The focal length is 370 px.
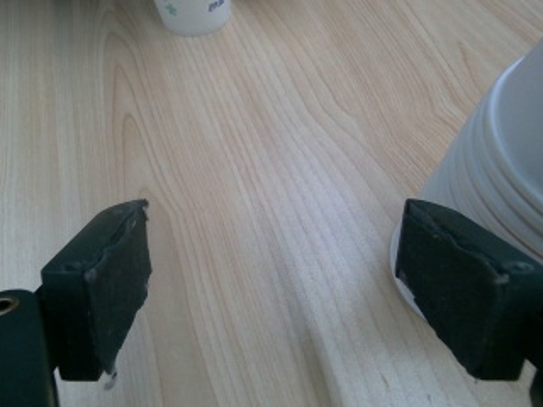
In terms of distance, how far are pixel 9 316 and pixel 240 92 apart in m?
0.202

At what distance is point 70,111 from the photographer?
23.2 cm

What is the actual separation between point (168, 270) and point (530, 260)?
0.149 meters

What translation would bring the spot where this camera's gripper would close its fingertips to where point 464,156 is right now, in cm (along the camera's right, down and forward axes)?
(5.8, -2.1, 0.3)

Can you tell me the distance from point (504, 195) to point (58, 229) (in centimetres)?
19.9

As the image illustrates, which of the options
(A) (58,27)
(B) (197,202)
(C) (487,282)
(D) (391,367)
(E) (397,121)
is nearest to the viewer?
(C) (487,282)

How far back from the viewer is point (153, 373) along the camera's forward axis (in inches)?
6.21

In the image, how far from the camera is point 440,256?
0.084 m

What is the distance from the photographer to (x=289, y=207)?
19.7 cm

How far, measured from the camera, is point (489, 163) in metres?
0.103

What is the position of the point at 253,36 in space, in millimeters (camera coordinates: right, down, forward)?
(-13, -121, 265)

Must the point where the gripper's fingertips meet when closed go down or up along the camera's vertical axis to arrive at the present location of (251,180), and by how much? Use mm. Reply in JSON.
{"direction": "up", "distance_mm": 19}

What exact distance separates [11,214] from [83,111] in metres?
0.080

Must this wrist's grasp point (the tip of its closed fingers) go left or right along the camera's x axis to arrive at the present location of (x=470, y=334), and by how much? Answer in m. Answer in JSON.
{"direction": "right", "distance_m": 0.039}

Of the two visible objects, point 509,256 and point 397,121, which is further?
point 397,121

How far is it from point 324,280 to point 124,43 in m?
0.222

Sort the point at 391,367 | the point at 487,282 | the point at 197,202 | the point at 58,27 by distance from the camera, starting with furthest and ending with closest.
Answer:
the point at 58,27
the point at 197,202
the point at 391,367
the point at 487,282

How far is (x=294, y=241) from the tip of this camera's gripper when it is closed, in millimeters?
77

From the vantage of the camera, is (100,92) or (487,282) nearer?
(487,282)

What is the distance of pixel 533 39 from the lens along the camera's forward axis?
25.8cm

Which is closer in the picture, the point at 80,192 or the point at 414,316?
the point at 414,316

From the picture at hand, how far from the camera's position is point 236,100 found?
0.770 feet

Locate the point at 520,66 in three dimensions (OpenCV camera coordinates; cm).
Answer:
(6.5, -3.6, 10.1)

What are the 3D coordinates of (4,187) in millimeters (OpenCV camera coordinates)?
(-158, -10, 205)

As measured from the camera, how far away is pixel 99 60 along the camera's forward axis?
25.5 cm

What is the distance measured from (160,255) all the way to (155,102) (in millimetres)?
107

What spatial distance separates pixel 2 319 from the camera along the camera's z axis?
0.191ft
